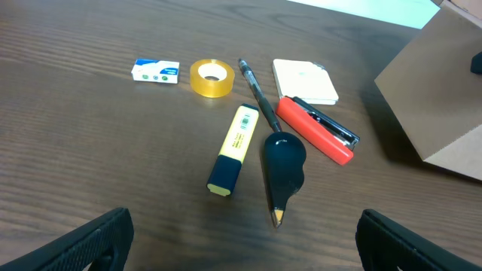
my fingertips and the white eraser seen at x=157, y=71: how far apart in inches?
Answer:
That's about 9.8 inches.
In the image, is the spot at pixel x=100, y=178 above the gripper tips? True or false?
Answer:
True.
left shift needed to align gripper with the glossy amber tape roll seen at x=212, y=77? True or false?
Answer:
true
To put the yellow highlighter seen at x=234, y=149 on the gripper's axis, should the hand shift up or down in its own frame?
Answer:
In gripper coordinates, the vertical direction toward the yellow highlighter seen at x=234, y=149 is down.
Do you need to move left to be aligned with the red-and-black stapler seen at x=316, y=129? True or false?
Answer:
false
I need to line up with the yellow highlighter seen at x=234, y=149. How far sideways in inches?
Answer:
My estimate is 0.3 inches to the left.
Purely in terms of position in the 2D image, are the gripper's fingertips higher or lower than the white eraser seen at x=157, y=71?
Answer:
In the 2D image, the gripper's fingertips appear lower than the white eraser seen at x=157, y=71.
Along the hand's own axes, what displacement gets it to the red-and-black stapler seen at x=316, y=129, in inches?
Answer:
Move 3.3 inches to the right, 1.6 inches down and 7.0 inches forward.
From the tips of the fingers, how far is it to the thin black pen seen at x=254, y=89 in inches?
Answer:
Looks like 9.4 inches.
